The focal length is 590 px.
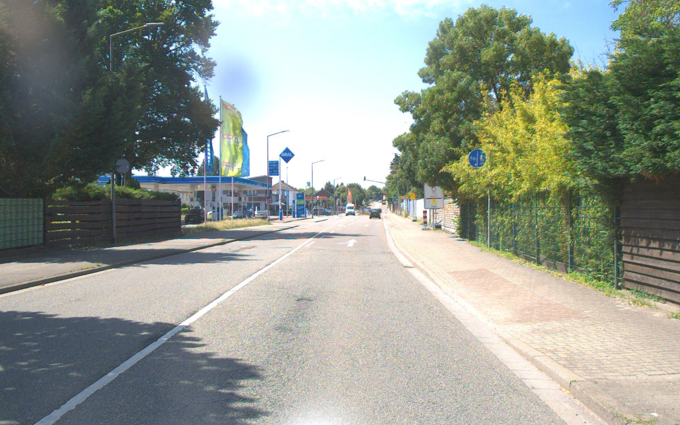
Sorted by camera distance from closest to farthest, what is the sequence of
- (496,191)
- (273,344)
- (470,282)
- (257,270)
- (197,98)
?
(273,344) < (470,282) < (257,270) < (496,191) < (197,98)

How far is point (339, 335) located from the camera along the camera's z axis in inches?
291

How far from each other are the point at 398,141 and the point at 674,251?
2056 centimetres

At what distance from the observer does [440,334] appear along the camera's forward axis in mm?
7488

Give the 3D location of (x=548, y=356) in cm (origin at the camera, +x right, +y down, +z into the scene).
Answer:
(217, 143, 620)

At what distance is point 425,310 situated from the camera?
9.21 m

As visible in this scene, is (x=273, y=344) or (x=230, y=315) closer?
(x=273, y=344)

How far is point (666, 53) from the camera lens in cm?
681

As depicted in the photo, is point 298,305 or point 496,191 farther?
point 496,191

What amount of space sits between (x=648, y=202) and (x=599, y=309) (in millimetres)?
2012

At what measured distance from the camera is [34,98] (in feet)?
64.5

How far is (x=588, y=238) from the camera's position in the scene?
12181 millimetres

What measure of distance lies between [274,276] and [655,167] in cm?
845

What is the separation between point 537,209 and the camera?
15381 millimetres

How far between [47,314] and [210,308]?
2439 mm

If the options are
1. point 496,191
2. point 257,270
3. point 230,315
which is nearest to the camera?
point 230,315

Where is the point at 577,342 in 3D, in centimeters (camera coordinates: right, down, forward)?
(268, 140, 670)

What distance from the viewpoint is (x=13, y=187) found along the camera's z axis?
58.3ft

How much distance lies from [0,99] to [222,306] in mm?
11550

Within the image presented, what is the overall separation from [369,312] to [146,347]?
3401mm

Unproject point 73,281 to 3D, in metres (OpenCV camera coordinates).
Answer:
(-5.93, 1.47, 13.29)

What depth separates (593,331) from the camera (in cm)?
727

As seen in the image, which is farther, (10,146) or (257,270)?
(10,146)
